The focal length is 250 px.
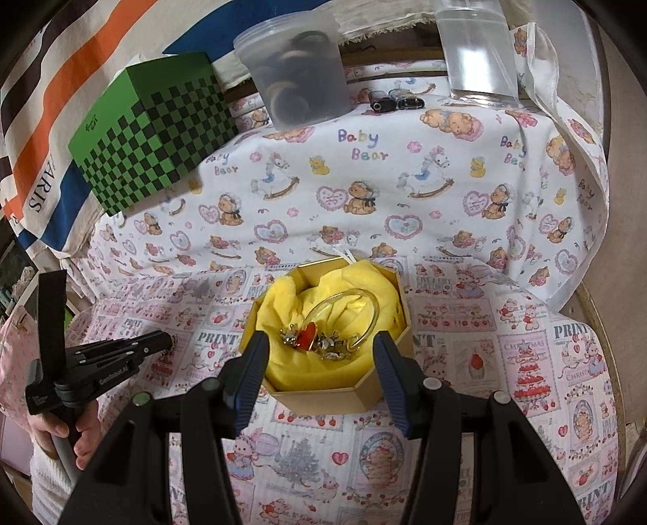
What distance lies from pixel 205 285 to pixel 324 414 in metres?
0.23

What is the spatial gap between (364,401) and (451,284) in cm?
13.9

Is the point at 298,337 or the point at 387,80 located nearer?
the point at 298,337

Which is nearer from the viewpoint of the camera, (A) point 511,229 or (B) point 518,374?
(B) point 518,374

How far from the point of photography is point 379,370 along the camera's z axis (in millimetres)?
101

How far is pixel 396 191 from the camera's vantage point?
19.1 centimetres

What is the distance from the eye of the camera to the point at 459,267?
0.22 meters

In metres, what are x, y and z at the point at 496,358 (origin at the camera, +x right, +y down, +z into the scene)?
(0.135, 0.066, 0.147)

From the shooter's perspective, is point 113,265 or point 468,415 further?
point 113,265

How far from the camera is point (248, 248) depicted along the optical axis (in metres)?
0.28

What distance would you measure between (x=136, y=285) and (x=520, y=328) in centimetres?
55.7

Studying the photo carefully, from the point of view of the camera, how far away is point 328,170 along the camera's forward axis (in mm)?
193

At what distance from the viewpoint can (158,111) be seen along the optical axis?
0.15m

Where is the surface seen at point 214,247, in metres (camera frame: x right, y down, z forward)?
(-0.132, -0.031, 0.282)

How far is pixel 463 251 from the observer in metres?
0.22

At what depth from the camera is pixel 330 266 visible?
0.704 ft

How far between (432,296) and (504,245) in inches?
4.15

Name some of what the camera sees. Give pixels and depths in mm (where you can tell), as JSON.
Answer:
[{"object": "lidded plastic tub", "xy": [299, 73], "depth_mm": 152}, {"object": "clear bottle", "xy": [477, 53]}, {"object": "gold hexagonal box", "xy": [328, 398], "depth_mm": 127}, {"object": "clear bangle", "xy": [374, 313]}, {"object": "green checkered box", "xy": [158, 145], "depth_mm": 165}]
